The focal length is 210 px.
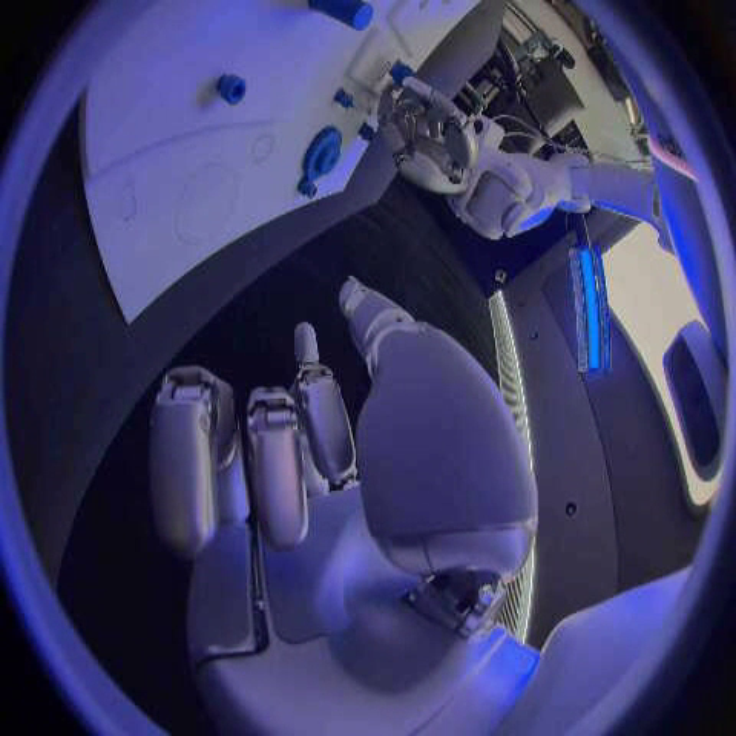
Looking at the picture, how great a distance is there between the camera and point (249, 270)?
28.3 centimetres

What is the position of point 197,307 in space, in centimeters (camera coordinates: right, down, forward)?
(-21.2, -6.2, 21.0)

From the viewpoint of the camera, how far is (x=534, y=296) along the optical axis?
182.1cm

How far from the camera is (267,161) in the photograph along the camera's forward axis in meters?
0.150

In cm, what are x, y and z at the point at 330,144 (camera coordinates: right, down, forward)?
(-3.9, -21.5, 19.1)

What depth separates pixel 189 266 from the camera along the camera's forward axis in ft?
0.485

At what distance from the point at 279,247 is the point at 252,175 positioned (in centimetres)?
19.3

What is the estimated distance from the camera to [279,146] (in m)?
0.147

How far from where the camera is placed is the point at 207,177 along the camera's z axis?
10.4 centimetres

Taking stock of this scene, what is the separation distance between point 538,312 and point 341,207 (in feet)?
7.476

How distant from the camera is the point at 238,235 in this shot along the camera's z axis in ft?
0.631

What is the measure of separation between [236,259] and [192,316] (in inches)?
3.36

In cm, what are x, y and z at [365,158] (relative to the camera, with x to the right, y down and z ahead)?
(0.6, -34.8, 34.5)

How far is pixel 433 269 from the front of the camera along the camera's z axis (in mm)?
1814

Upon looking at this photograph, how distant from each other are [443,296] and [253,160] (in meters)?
1.877

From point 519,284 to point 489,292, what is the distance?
415 mm

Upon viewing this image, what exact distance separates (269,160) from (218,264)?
118mm

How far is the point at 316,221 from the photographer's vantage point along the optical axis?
1.287 ft
